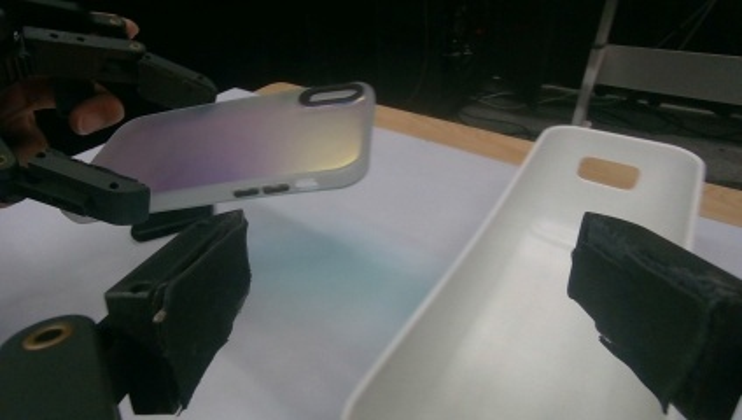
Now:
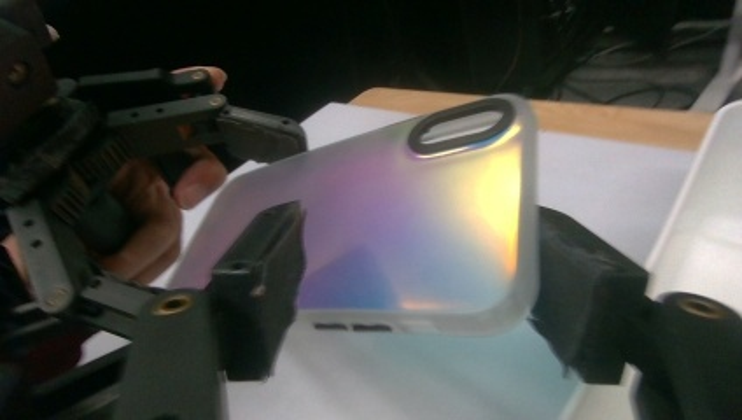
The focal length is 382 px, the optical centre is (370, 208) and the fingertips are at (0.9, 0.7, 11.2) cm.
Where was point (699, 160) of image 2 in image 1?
[524, 165]
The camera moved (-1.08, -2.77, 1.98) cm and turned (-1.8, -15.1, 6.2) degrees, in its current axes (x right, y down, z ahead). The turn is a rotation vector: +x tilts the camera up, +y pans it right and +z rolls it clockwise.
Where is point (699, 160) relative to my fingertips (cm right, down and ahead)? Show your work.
Same point in image 1: (524, 165)
Lens distortion: small
Corrected for the turn = (524, 165) rotated by (1.8, 15.1, -6.2) degrees = (652, 120)
Shift in x = 652 - 699 = -47 px
Pixels from centre = 652 - 370 = 282 px
Depth = (focal length * move right - pixels from centre * move ahead) / shift = (382 * (-1.08) - 282 * 1.98) / (-47) = (-412.56 - 558.36) / (-47) = -970.92 / (-47) = 20.7 cm
Right of the camera ≈ 18.0 cm
Down from the camera ≈ -2.7 cm
From the fingertips = (right, down, depth) - fingertips = (18.0, -2.7, 20.7) - (0.9, 0.7, 11.2) = (17.1, -3.4, 9.5) cm
Between the fingers? no
